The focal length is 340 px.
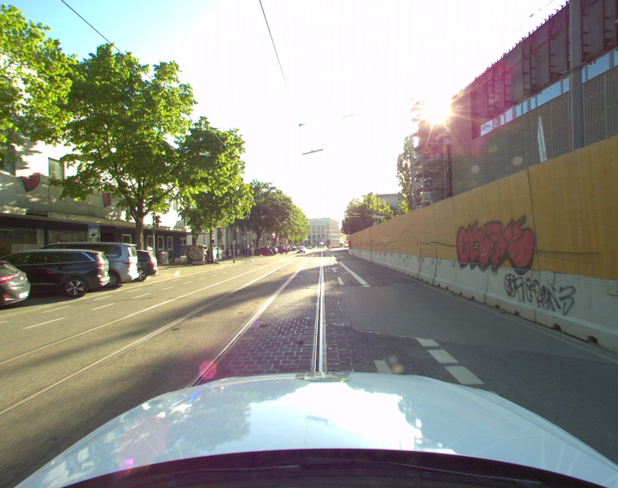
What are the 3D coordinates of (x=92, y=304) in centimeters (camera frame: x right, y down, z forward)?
(-664, 184, 1053)

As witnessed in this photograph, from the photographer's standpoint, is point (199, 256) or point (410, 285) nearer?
point (410, 285)

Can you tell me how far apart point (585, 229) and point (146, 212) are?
1993cm

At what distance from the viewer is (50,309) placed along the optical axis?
10117 mm

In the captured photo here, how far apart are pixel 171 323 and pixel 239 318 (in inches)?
53.9

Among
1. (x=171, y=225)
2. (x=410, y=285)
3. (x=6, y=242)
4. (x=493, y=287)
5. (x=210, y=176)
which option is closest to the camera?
(x=493, y=287)

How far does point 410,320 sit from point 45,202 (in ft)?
68.1

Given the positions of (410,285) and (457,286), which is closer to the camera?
(457,286)

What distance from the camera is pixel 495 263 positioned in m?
8.11

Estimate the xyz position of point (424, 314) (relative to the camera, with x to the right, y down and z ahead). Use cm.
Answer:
(256, 153, 736)

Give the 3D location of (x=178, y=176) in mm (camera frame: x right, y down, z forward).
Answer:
(-6839, -3509, 17922)

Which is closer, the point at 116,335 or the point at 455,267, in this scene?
the point at 116,335

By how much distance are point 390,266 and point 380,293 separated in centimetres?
1037

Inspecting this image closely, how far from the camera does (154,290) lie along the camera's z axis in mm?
13529

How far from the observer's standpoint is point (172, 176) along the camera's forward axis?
16263 millimetres

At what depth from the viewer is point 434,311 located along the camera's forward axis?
25.6 ft

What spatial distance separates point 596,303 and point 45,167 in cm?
2391

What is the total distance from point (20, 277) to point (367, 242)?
25304 millimetres

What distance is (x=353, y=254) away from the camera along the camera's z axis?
46.0 metres

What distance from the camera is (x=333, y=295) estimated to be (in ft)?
32.6

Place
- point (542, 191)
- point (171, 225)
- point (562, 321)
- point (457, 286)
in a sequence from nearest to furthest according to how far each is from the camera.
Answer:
point (562, 321), point (542, 191), point (457, 286), point (171, 225)

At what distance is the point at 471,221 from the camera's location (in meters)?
9.30

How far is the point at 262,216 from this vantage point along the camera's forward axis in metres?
49.8
